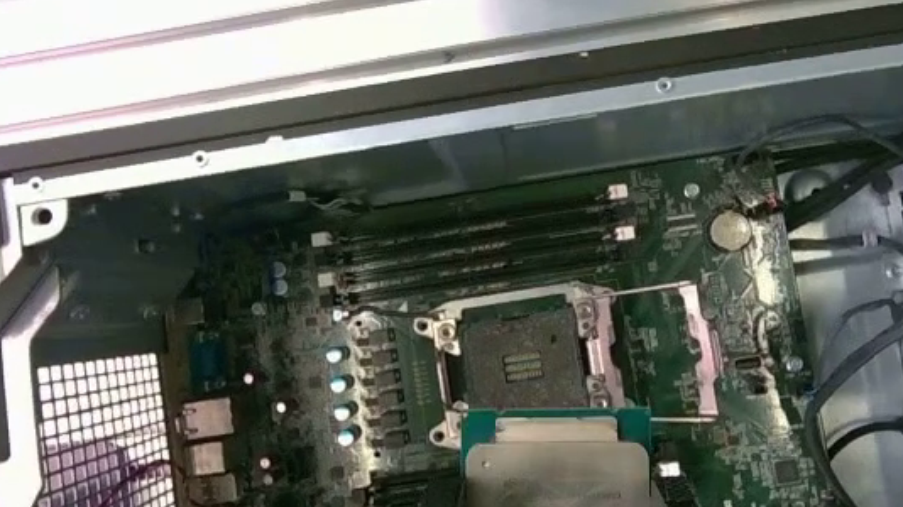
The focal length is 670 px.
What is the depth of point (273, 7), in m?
0.380
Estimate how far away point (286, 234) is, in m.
0.345
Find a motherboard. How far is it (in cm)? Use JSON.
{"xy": [362, 325], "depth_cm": 33.9}
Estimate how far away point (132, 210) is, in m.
0.250
